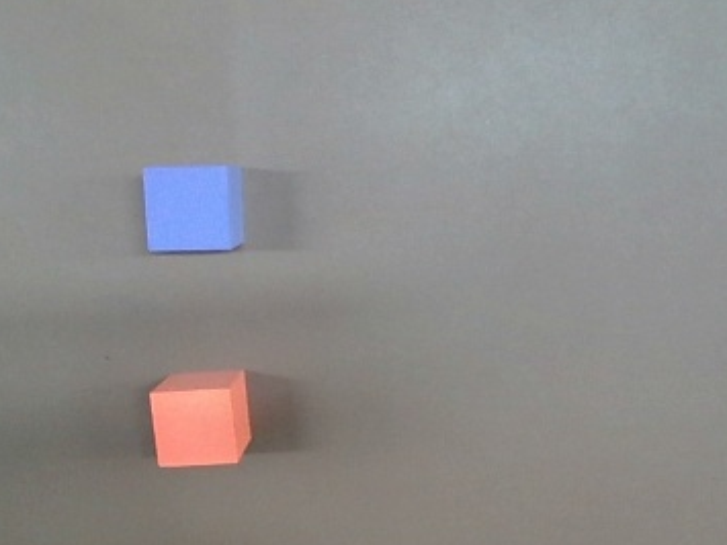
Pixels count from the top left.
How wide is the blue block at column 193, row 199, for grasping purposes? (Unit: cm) About 6.9 centimeters.
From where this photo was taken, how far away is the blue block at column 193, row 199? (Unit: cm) About 57.4 centimeters.
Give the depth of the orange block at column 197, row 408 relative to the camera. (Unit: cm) About 60.2 centimeters.
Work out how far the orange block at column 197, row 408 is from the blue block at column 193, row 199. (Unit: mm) About 157 millimeters.
